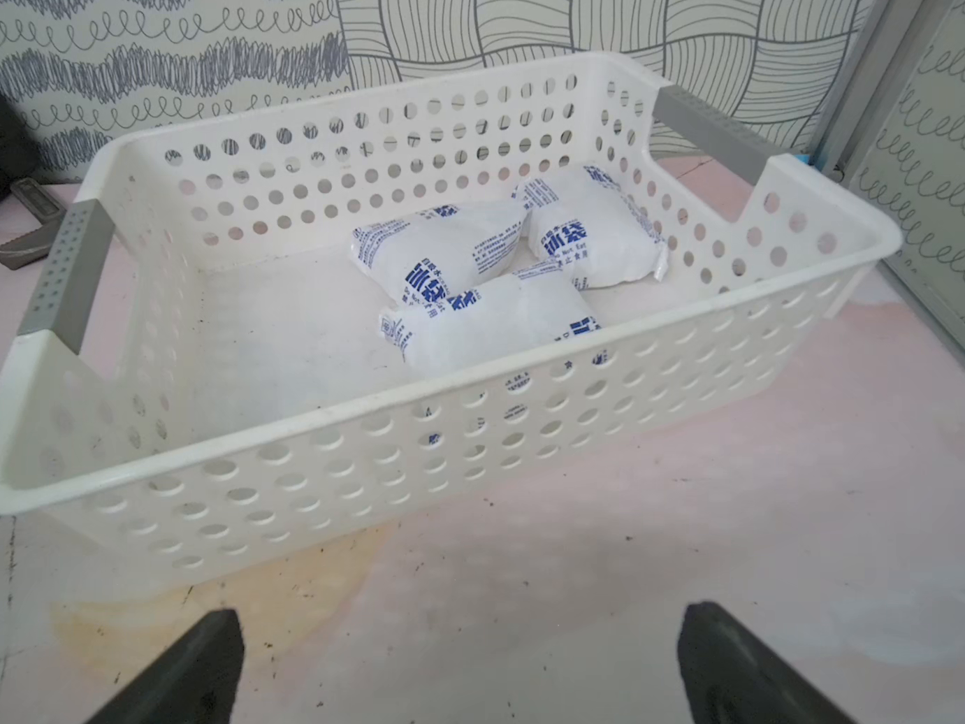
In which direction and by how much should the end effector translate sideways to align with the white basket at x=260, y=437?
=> I'd say 2.1 inches to the left.
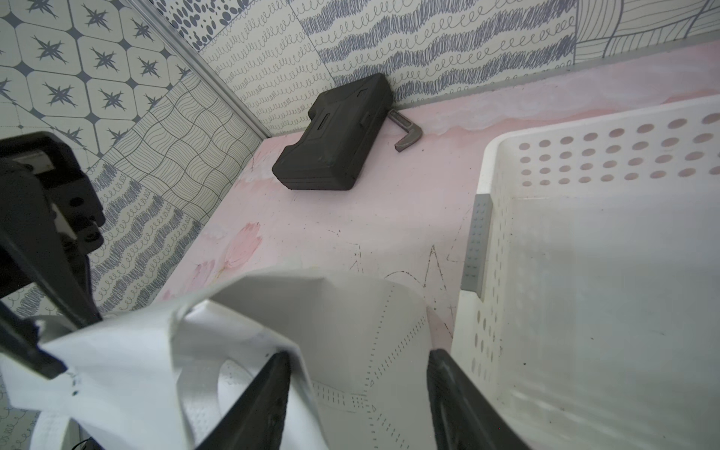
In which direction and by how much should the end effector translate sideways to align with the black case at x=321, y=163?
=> I'd say 2.5 inches to the left.
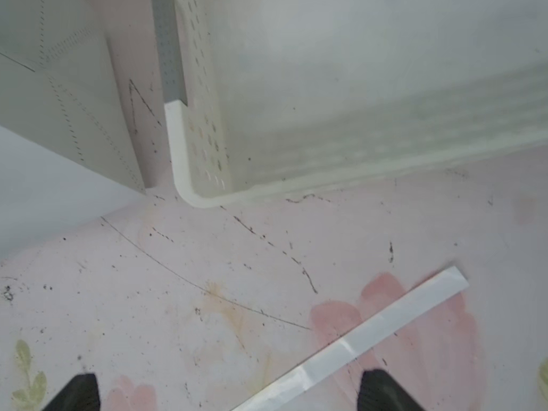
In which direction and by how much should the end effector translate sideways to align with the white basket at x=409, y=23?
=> I'd say 5.4 inches to the right.
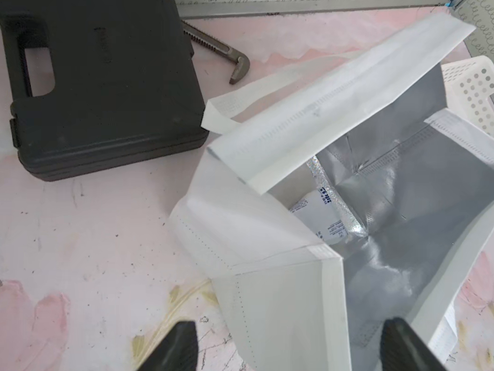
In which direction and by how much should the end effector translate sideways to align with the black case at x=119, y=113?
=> I'd say 7.2 inches to the left.
